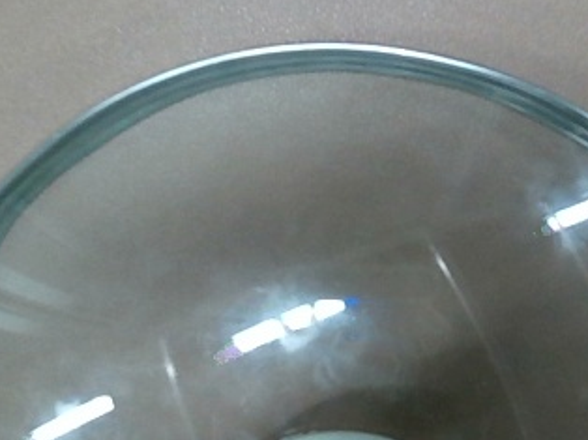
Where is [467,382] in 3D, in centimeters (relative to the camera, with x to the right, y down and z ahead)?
(4.4, 4.1, 17.8)

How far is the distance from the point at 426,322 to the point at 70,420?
9.6cm

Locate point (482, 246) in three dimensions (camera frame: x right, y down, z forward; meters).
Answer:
(0.046, 0.006, 0.173)

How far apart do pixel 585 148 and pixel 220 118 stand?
8.7 centimetres

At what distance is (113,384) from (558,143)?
0.415 feet

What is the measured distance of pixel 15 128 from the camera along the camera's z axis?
0.626ft

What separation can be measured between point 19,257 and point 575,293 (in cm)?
13.8

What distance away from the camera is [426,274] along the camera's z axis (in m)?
0.18

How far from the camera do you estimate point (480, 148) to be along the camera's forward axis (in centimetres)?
17.1

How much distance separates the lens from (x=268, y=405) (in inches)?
7.28

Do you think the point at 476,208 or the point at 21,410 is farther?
the point at 21,410

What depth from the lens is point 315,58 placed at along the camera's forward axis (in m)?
0.18

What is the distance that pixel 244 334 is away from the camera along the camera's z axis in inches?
7.22

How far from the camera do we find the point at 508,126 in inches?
6.67

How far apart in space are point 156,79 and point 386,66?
5.5 centimetres

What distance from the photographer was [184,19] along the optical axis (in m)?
0.18

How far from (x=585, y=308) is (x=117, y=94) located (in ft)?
0.41

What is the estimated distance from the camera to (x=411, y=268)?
176mm

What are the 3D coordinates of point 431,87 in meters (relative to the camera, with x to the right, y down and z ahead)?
(0.032, -0.031, 0.171)
